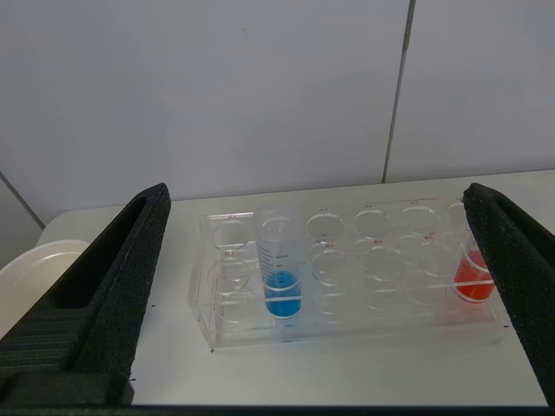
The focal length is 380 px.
Q1. Camera-to-point at column 424, row 364 range? Tell me briefly.
A1. 28.9 cm, roughly.

Q2. Camera-to-point at column 54, row 228 range? Tell me briefly.
A2. 41.8 cm, roughly.

Q3. Camera-to-point at column 201, row 267 range? Tell me briefly.
A3. 32.9 cm, roughly.

Q4. Camera-to-point at column 524, row 86 range? Tell me briefly.
A4. 35.3 cm, roughly.

Q5. Camera-to-point at column 406, row 317 range? Tell me briefly.
A5. 31.3 cm, roughly.

